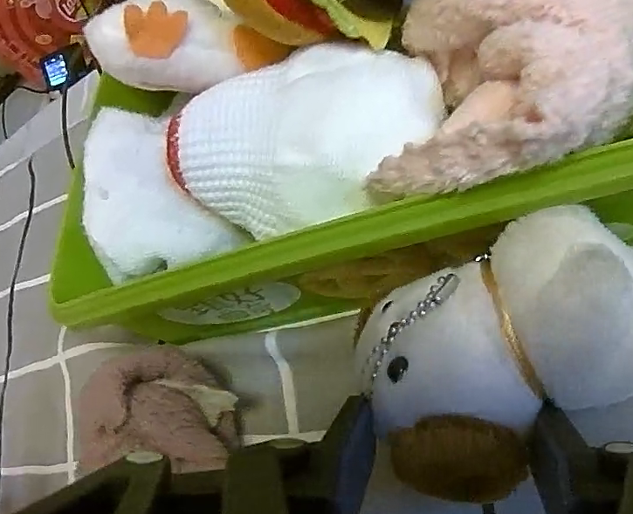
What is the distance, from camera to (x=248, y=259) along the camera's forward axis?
19.6cm

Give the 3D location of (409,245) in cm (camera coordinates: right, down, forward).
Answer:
(2.7, -0.3, 18.9)

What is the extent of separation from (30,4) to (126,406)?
3.231ft

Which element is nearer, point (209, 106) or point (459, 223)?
point (459, 223)

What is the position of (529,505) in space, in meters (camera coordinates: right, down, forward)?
(0.064, 0.078, 0.186)

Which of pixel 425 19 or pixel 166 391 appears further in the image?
pixel 166 391

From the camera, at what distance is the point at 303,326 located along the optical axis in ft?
0.815

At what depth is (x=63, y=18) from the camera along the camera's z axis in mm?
1009

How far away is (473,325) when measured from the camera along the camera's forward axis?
124 millimetres

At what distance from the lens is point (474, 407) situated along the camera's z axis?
0.121 metres

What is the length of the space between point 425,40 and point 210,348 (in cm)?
15.0

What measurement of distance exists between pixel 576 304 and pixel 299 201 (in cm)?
11.2

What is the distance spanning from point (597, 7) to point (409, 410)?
0.113 meters

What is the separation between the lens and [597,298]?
114 mm

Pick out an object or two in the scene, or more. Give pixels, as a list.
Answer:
- bead chain (422,309)

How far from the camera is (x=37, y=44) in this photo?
40.08 inches

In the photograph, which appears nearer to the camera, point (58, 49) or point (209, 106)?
point (209, 106)

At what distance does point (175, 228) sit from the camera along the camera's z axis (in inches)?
9.57
